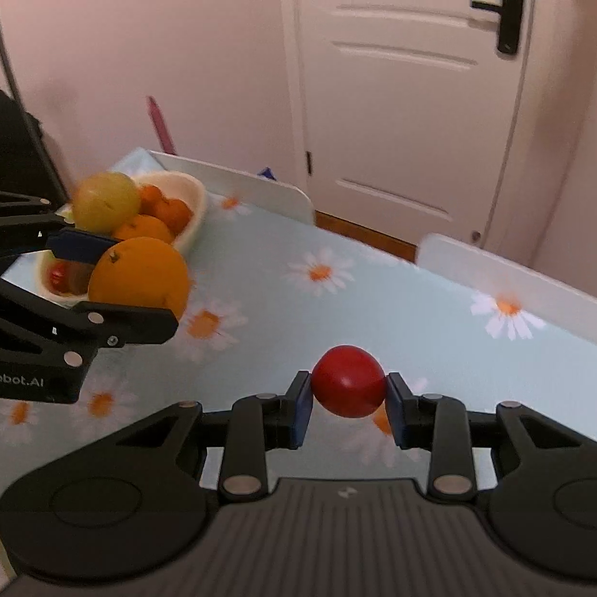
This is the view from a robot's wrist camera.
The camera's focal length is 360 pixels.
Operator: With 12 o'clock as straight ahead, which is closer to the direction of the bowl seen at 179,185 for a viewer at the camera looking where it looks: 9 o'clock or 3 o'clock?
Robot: 9 o'clock
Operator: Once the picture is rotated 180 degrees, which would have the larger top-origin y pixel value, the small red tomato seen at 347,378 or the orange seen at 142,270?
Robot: the orange
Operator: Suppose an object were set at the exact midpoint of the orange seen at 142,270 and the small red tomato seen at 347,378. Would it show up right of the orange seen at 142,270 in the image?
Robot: yes
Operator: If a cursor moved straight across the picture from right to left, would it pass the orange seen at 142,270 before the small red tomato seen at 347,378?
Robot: no
